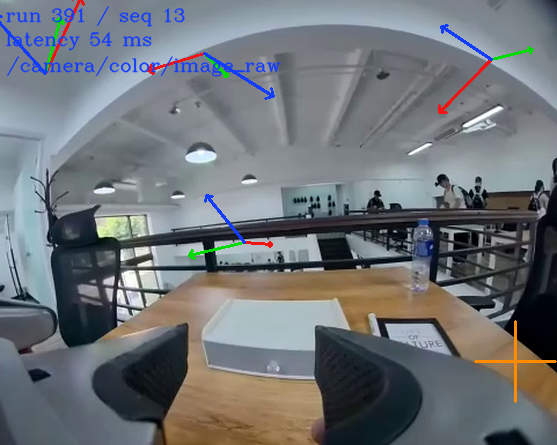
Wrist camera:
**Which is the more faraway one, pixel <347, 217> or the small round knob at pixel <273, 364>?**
Pixel <347, 217>.

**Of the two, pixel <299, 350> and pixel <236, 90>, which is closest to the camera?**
Pixel <299, 350>.

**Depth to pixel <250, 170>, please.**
Around 6.03 metres.

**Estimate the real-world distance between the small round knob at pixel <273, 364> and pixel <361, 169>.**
Around 6.38 metres.

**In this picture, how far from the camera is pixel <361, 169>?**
Around 5.61 metres.

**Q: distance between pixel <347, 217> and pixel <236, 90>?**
Around 3.70 metres.

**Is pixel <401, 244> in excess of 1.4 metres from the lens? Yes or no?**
Yes.

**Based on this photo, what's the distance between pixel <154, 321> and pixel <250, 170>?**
Around 6.08 metres.

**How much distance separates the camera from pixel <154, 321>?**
Around 0.36 metres.

